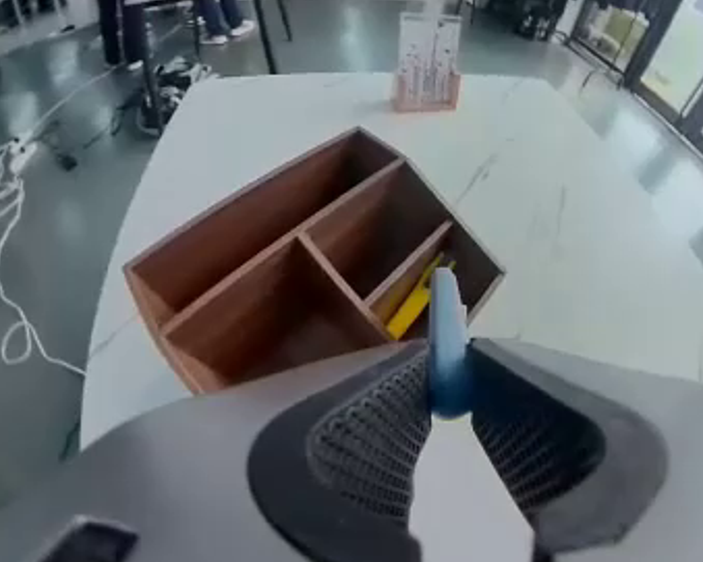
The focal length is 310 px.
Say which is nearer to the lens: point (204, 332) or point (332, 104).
Point (204, 332).
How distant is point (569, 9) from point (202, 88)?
Around 3.78 m.
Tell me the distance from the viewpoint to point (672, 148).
Around 1.44 m.
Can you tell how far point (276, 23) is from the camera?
Around 2.25 m.
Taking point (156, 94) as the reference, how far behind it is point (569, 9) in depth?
Around 0.61 m.
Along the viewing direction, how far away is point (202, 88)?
Around 0.46 m.
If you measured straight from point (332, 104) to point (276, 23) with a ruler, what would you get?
Around 2.77 m.
